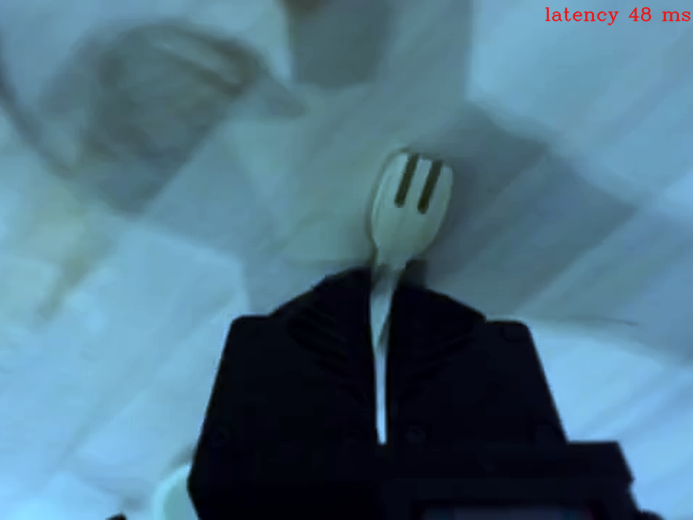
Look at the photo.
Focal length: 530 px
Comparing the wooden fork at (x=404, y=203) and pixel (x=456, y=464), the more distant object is the wooden fork at (x=404, y=203).
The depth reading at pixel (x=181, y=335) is 8.6 inches.
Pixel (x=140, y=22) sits 6.4 inches from the camera.
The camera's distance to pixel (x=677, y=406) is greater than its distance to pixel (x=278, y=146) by 2.7 inches.
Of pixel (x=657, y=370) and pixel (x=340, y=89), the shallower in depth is pixel (x=340, y=89).
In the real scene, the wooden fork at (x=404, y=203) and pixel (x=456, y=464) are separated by 4.6 inches, point to point.
